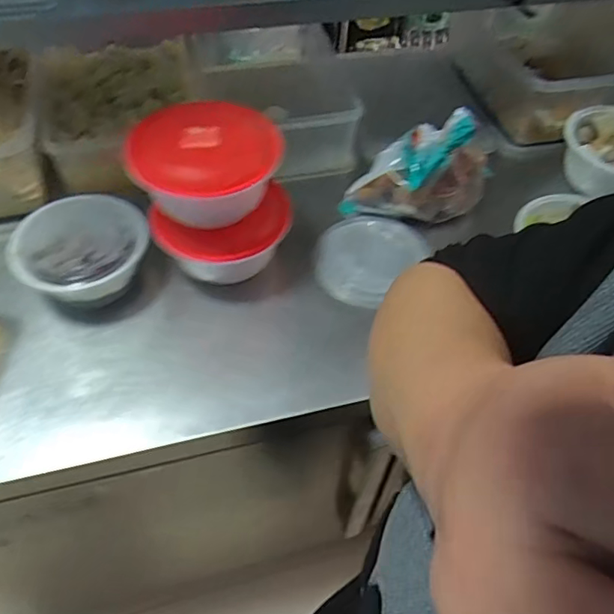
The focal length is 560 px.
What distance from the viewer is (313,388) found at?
2.299ft

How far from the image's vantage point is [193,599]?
50.27 inches

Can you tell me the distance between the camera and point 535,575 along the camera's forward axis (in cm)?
9.5

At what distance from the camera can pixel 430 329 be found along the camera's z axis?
0.862ft

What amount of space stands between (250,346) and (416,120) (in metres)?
0.641

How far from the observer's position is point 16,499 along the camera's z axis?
2.156 ft

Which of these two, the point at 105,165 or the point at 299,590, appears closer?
the point at 105,165

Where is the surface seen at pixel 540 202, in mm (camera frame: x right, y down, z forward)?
(329, -147, 788)

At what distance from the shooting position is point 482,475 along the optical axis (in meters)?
0.112

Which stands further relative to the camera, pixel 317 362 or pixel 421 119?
pixel 421 119

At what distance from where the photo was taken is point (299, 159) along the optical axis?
89.8cm

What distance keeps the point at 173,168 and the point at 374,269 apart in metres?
0.315

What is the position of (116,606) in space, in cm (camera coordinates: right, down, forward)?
(-41.1, 64.5, 120.6)

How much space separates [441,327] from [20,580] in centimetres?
93.2

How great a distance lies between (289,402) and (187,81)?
0.742 m

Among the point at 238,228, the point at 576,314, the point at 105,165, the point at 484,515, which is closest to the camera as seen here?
the point at 484,515

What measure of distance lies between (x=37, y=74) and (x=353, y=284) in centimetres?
67.3

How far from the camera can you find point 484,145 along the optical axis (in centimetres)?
96.8

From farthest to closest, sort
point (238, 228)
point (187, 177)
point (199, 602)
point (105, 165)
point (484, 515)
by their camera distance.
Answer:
point (199, 602) > point (105, 165) > point (238, 228) > point (187, 177) > point (484, 515)

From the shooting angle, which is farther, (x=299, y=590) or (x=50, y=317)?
(x=299, y=590)

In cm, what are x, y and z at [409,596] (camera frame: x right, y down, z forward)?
(4.9, 13.7, 26.5)

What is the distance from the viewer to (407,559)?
0.910 ft

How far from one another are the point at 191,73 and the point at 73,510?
810 millimetres
